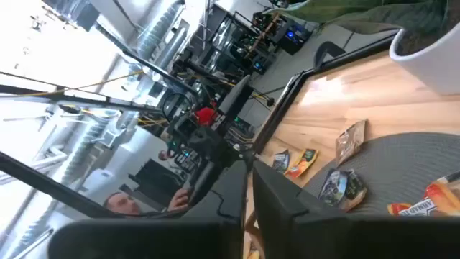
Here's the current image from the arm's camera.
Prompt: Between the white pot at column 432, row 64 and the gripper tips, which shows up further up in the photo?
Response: The white pot at column 432, row 64.

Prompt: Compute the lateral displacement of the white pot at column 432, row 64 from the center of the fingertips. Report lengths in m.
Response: Right: 0.210 meters.

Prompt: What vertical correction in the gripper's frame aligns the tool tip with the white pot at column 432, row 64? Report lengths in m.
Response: Up: 0.036 meters.

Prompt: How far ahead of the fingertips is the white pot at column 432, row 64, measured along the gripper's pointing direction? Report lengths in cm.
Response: 16.3 centimeters.

